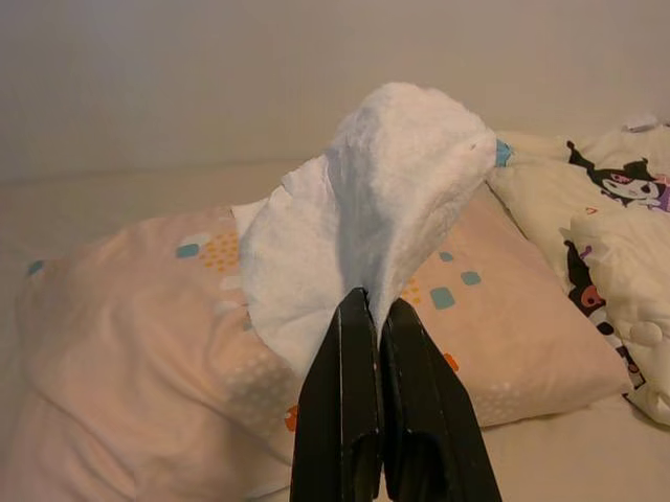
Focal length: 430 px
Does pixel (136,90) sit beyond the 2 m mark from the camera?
no
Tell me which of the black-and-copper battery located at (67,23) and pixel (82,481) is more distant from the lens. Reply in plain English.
I can't spot any black-and-copper battery.
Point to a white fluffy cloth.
(366,200)
